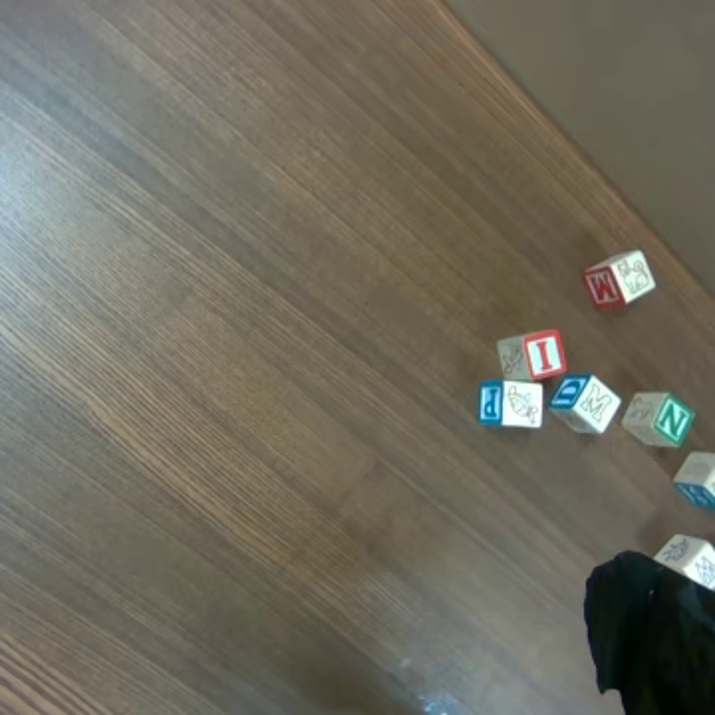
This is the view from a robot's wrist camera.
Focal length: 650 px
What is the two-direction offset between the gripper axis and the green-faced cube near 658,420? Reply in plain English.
Go 259 millimetres right and 169 millimetres down.

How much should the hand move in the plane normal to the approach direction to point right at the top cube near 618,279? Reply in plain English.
It's 230 millimetres right and 78 millimetres down.

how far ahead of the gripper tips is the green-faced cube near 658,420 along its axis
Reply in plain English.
Estimated 324 millimetres.

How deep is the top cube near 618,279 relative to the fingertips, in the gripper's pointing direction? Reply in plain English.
It's 368 millimetres.

